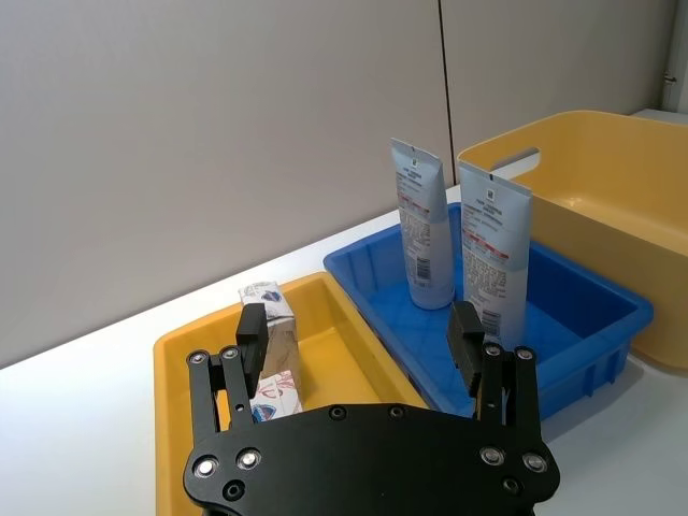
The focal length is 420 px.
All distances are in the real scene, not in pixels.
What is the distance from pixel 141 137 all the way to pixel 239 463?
44.5 cm

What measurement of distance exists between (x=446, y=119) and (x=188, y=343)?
1.664 feet

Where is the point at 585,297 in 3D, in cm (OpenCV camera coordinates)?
(20.1, 3.1, 34.9)

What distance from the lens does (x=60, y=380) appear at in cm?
44.9

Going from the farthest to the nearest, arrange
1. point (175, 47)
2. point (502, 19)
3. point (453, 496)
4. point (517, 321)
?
point (502, 19), point (175, 47), point (517, 321), point (453, 496)

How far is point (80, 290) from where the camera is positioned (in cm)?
49.5

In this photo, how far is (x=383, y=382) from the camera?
32.6cm

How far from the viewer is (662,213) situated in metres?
0.44

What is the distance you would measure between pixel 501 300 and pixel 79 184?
1.440 ft

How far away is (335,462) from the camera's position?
10.6cm

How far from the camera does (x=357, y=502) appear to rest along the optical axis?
0.319ft

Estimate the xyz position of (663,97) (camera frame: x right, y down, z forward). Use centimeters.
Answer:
(57.5, -29.1, 75.1)

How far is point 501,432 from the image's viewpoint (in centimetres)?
11.3

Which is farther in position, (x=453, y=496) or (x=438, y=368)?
(x=438, y=368)

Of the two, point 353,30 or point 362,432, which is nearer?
point 362,432

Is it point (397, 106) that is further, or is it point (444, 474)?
point (397, 106)

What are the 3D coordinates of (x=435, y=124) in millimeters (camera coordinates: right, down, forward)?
(145, -212, 661)

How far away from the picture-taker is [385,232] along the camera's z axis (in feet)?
1.53

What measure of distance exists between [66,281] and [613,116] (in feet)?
2.10

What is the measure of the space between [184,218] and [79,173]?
122 mm

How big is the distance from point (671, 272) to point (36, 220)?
0.57 m

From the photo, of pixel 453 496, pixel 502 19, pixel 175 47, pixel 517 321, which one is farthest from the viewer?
pixel 502 19

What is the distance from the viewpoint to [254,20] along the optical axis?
1.548 ft
